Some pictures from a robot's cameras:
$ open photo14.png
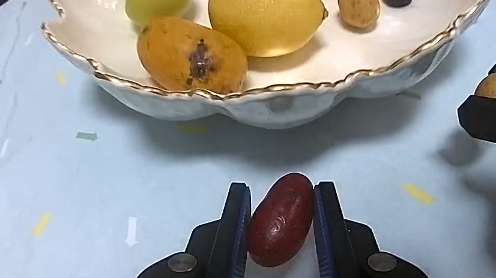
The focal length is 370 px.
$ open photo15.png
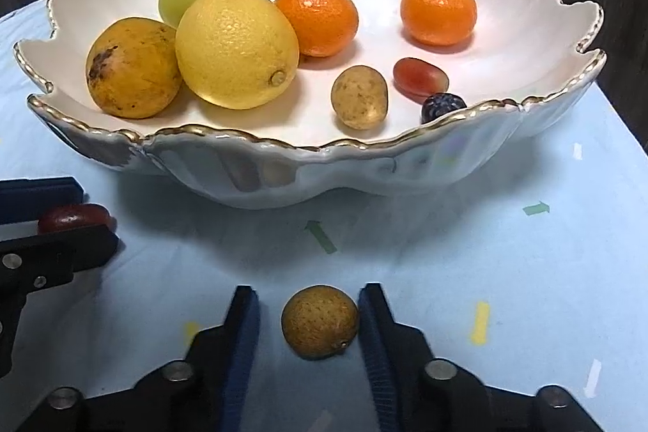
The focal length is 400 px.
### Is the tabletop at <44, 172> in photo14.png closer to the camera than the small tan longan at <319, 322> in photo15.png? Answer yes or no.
no

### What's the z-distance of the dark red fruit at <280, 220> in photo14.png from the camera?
about 110 mm

